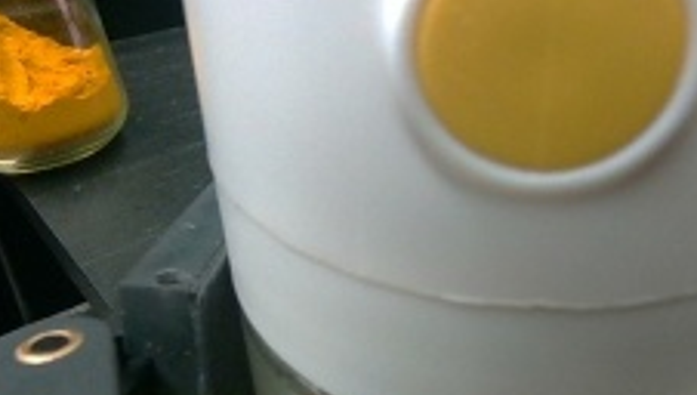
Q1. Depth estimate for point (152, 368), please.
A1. 0.074 m.

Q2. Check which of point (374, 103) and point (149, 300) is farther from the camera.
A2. Point (149, 300).

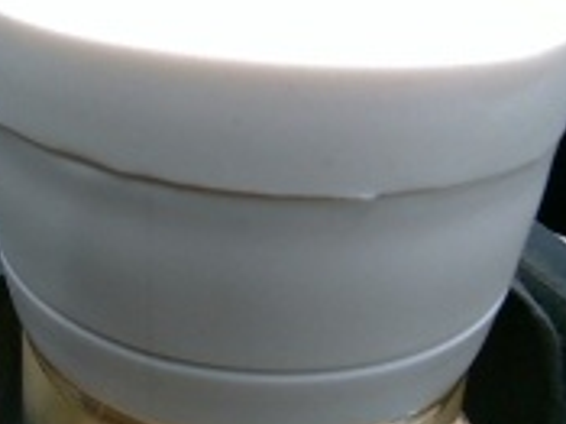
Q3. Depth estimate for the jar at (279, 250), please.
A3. 0.055 m.

